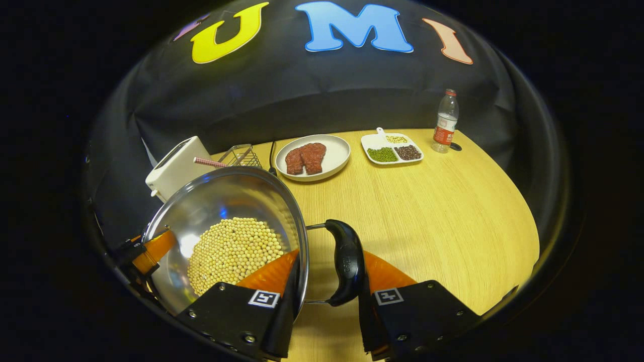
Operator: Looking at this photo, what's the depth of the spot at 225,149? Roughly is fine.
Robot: Around 58 cm.
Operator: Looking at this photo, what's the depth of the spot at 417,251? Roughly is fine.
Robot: Around 21 cm.
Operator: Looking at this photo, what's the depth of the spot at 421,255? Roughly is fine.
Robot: Around 21 cm.
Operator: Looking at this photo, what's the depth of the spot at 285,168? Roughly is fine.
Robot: Around 41 cm.
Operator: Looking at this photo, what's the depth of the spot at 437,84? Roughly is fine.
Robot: Around 34 cm.
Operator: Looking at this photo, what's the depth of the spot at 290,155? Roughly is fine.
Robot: Around 44 cm.
